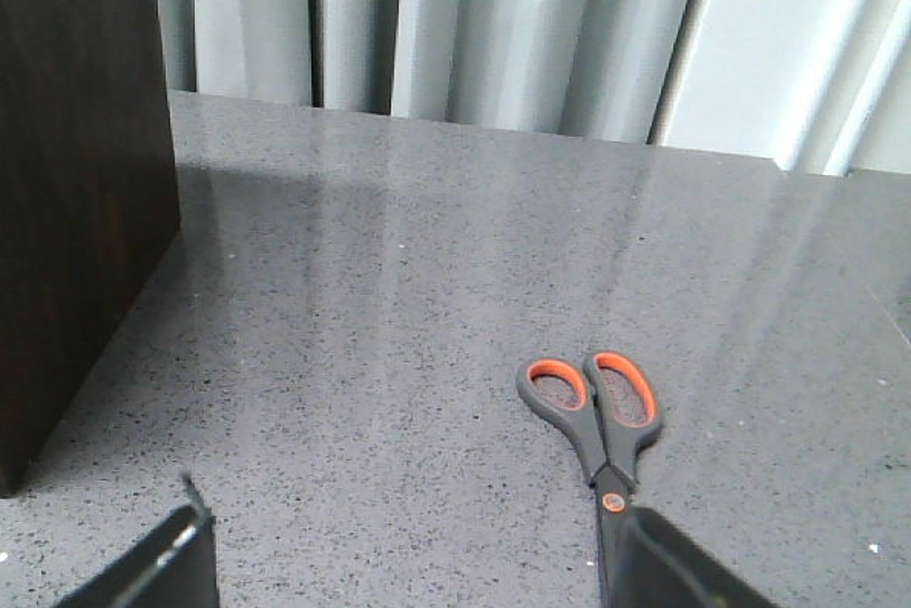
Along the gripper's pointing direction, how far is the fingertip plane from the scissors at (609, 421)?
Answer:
26.5 centimeters
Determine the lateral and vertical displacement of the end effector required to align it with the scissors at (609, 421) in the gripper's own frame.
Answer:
right by 10.2 centimeters and down by 10.6 centimeters
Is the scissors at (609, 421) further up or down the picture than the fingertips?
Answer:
up
